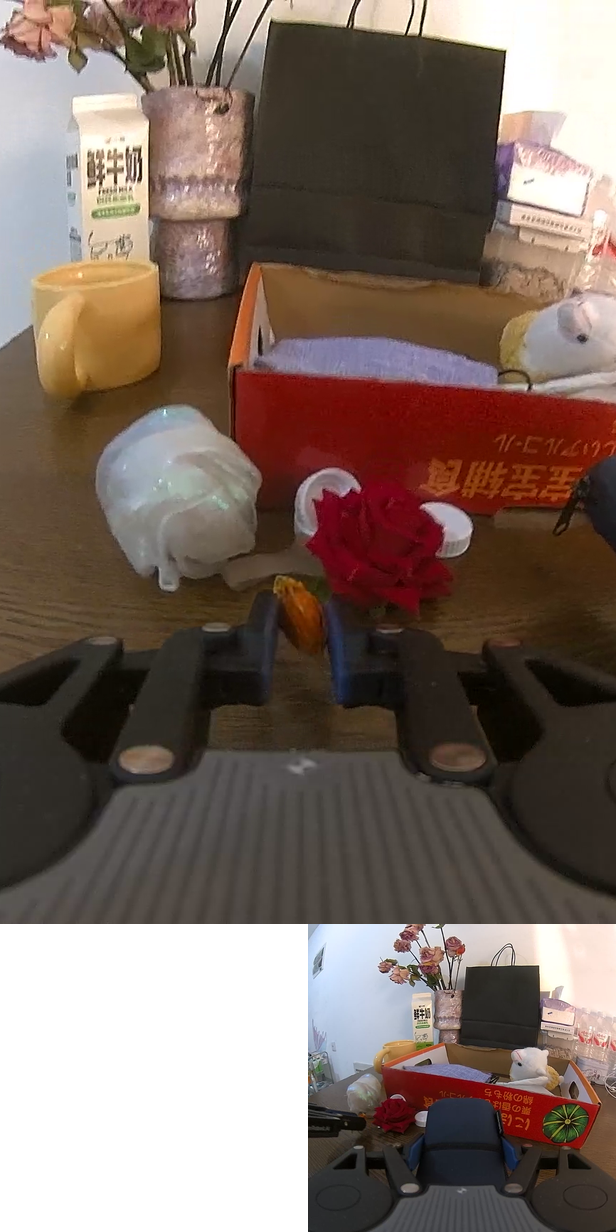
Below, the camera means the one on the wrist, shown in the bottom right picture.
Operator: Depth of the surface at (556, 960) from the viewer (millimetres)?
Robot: 466 mm.
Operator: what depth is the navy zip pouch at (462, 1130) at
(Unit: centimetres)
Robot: 11.6 cm.
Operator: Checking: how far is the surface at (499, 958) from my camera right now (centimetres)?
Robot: 55.6 cm.
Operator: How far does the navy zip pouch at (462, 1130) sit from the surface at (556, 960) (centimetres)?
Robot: 68.0 cm.
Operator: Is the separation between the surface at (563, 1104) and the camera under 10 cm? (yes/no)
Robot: No.
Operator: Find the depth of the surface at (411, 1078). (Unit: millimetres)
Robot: 255 mm.
